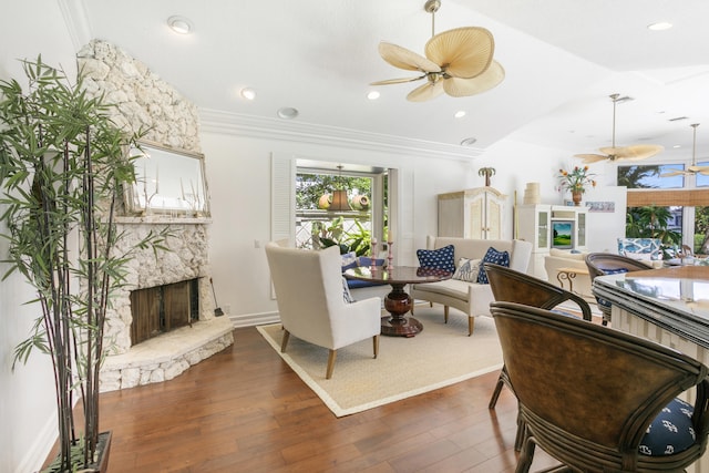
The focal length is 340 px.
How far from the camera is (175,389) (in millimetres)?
2584

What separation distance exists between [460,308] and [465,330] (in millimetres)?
305

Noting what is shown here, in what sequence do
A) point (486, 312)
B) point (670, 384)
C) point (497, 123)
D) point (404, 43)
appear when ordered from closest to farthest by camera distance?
point (670, 384)
point (404, 43)
point (486, 312)
point (497, 123)

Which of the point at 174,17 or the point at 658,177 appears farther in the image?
the point at 658,177

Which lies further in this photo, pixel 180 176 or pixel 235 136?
pixel 235 136

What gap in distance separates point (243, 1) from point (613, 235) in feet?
26.2

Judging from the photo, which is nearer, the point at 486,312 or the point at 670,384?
the point at 670,384

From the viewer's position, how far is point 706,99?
4.58 m

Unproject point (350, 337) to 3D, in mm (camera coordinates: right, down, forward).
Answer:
(-33, 851, 2842)

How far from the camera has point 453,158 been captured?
224 inches

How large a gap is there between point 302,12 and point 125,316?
9.56 ft

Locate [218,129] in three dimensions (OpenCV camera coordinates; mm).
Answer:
(-1573, -1245, 3900)

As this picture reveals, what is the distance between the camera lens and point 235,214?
13.3ft

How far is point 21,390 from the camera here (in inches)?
62.7

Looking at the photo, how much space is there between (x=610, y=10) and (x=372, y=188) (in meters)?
3.81

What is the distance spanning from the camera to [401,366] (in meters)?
2.95

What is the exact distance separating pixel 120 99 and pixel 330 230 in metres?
3.54

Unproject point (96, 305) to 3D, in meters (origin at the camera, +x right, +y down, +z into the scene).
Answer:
(-1.16, 0.31, 1.51)

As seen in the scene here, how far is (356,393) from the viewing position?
2479 millimetres

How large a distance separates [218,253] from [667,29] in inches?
190

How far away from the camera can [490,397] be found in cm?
247

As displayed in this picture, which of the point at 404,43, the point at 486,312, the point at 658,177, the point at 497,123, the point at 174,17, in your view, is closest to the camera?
the point at 174,17

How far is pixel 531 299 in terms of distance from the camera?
1701 mm
